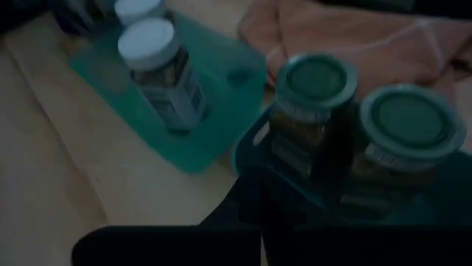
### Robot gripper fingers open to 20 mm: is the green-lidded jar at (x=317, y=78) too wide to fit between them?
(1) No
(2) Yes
2

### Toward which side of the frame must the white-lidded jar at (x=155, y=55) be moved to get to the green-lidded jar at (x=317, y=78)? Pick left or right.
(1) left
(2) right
2

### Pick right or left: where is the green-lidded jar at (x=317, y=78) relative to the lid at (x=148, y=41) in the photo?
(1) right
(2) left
1

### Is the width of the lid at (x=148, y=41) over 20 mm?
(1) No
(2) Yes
2

